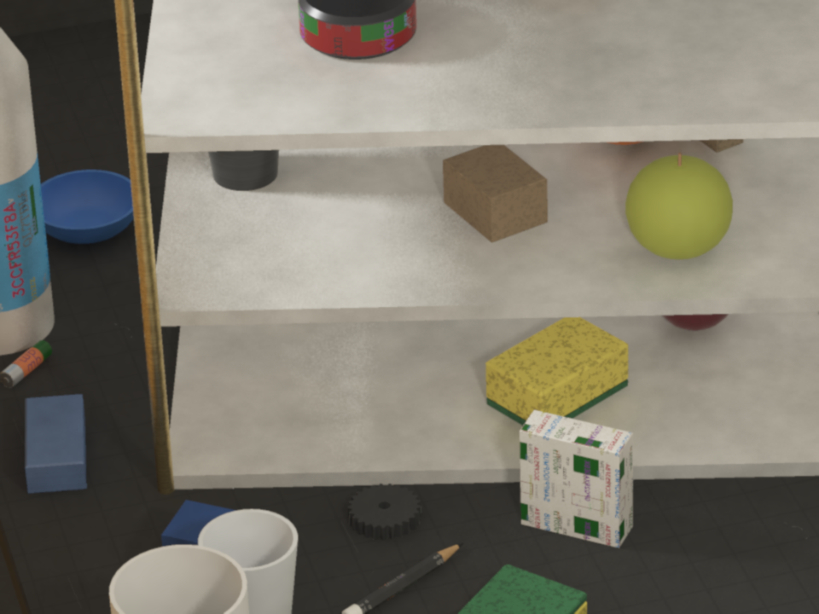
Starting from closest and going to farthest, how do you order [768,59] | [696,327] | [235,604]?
[235,604]
[768,59]
[696,327]

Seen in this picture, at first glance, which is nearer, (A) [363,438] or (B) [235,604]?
(B) [235,604]

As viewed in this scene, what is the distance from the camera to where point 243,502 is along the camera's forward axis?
106.01 inches

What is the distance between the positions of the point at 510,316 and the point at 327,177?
0.222m

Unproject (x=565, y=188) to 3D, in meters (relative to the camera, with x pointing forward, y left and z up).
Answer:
(2.739, -0.117, 0.089)

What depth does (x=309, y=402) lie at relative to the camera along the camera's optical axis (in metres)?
2.774

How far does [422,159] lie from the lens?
2.780 metres

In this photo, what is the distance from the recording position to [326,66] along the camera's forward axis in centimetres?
261.0

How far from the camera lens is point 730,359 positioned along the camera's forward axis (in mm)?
2803

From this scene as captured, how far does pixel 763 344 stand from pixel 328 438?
0.352 m

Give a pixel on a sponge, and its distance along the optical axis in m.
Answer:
(557,371), 2.728 m

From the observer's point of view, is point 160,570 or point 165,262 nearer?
point 160,570

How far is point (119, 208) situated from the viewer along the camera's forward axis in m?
3.017

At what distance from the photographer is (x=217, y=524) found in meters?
2.534

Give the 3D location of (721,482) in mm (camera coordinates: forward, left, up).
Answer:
(2695, -230, -130)

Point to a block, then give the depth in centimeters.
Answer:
(55,443), 271.7 centimeters

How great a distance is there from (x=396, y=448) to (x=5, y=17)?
0.742 m

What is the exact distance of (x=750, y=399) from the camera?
275.9 cm

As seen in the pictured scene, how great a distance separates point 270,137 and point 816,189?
44.4cm
